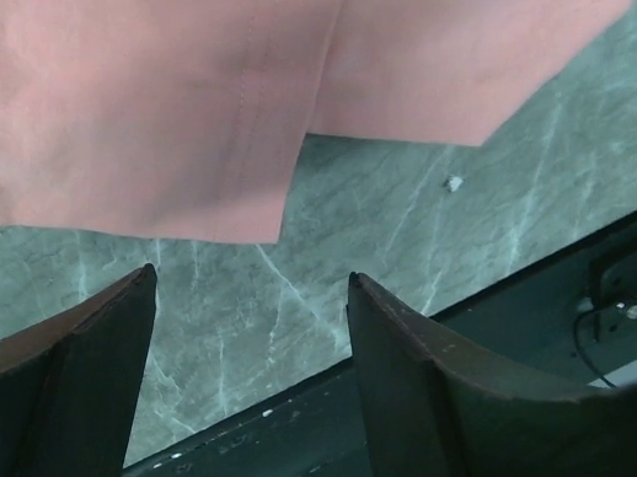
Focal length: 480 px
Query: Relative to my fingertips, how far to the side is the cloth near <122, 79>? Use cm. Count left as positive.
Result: 4.3
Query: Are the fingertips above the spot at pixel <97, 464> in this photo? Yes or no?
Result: Yes.
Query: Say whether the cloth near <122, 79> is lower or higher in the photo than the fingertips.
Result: Higher.
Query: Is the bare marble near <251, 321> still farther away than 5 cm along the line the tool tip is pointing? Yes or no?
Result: No.
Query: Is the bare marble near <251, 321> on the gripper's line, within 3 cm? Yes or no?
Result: No.
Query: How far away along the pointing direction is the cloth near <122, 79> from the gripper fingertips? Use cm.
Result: 5.4
